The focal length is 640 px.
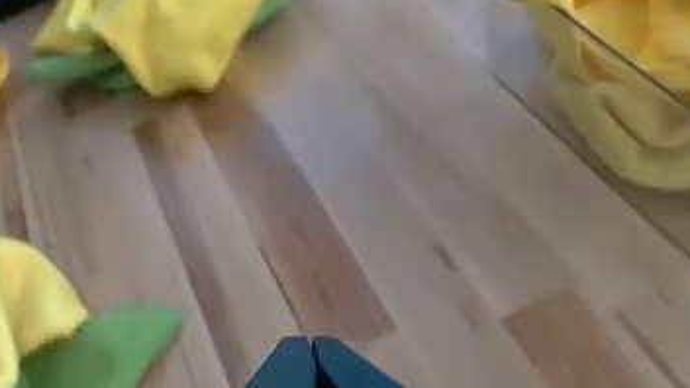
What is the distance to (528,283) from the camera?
1.075 feet

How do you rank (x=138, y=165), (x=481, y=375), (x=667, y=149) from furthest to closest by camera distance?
(x=138, y=165) → (x=667, y=149) → (x=481, y=375)

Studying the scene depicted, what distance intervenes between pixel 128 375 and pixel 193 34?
0.768ft

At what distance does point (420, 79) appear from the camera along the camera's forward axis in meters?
0.43

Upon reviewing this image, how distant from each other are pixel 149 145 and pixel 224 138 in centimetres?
5.4

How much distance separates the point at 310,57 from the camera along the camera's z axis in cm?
46.1

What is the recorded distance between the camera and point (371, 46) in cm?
45.8

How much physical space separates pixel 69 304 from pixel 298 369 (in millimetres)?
285

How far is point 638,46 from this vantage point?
0.33m

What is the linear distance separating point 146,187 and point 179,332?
116mm

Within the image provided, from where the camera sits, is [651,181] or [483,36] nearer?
[651,181]

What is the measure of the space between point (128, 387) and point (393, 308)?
0.464 feet

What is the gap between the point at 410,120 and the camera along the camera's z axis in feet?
1.34

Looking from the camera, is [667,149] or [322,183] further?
[322,183]

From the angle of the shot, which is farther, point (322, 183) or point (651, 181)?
point (322, 183)

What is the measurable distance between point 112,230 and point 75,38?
5.65 inches

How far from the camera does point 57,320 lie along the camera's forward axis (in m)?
0.32

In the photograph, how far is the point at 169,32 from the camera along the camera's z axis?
0.43 meters

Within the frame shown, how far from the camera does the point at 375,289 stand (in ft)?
1.10

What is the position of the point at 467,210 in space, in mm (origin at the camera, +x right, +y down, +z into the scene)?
(65, 10, 360)

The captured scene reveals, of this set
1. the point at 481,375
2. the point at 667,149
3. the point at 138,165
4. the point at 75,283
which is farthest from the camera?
the point at 138,165

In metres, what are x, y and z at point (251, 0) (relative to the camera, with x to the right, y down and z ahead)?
(-0.067, -0.135, 0.457)

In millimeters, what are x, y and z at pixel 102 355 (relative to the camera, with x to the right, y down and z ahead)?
(-127, 85, 315)
